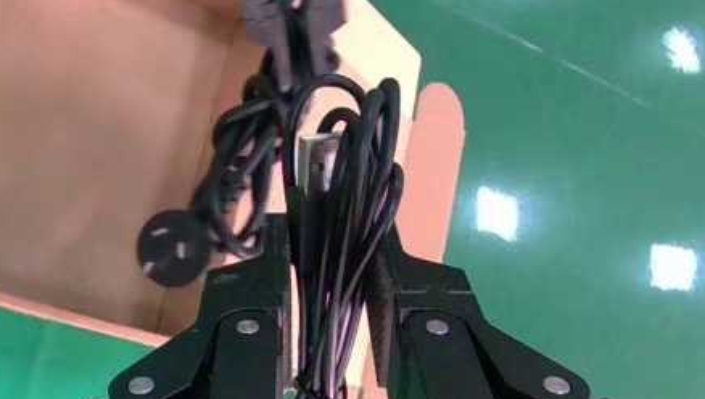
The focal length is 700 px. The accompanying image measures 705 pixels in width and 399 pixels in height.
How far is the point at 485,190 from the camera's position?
2.117 ft

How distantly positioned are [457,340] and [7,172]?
1.167 feet

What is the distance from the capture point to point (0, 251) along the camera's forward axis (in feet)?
1.25

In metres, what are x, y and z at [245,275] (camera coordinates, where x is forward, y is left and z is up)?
(0.126, 0.020, -0.014)

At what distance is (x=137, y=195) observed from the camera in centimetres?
43.3

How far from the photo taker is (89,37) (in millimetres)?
428

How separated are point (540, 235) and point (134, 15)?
428mm

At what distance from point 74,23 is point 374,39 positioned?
21.6 centimetres

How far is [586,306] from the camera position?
71.5 centimetres

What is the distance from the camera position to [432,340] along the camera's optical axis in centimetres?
10.8

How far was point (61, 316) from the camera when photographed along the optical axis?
14.76 inches

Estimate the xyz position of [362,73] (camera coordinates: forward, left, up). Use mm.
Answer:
(526, -6, 93)

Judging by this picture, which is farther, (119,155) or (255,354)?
(119,155)

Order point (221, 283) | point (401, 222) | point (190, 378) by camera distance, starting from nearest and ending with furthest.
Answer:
point (190, 378), point (221, 283), point (401, 222)

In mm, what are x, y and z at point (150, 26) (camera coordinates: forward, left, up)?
(453, 132, 113)

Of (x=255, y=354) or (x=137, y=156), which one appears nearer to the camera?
(x=255, y=354)

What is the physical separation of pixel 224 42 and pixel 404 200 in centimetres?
18.6

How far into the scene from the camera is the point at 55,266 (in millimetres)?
399

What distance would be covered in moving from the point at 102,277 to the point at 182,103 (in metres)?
0.13

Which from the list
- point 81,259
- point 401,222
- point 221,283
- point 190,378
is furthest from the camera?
point 401,222

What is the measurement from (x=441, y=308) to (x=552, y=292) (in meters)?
0.60

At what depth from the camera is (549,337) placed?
675mm

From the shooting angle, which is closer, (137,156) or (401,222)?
(137,156)
